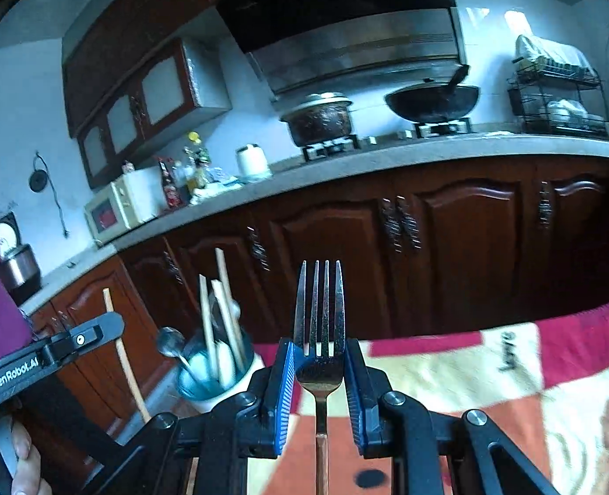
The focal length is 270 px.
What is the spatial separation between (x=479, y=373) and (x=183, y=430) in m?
0.349

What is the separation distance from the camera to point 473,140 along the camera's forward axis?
51.3 cm

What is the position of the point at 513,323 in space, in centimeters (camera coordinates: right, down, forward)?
(67.7, 22.4, 65.7)

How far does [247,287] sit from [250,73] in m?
1.057

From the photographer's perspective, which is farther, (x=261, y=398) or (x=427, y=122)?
(x=427, y=122)

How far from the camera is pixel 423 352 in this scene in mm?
318

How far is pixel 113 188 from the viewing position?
3.828 feet

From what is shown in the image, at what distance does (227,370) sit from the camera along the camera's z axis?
0.273 m

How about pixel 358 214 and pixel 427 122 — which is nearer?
pixel 358 214

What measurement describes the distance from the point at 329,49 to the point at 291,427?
1.242 m

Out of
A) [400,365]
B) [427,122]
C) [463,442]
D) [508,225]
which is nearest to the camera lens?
[463,442]

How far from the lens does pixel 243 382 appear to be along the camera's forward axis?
27.9cm

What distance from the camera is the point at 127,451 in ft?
0.152

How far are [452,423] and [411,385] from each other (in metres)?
0.285

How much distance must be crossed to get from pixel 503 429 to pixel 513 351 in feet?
0.347

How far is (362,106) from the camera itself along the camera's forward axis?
1081mm

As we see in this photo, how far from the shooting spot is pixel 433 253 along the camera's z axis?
675 mm

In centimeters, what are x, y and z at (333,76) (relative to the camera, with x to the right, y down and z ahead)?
(11.5, -75.1, 100.6)

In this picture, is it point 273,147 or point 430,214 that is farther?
point 273,147

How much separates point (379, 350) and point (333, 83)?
1119 mm

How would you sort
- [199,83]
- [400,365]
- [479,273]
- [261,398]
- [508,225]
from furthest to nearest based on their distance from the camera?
[199,83] → [479,273] → [508,225] → [400,365] → [261,398]

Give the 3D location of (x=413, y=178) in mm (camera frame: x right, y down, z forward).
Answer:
(265, -175, 619)

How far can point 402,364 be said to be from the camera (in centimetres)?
32.2
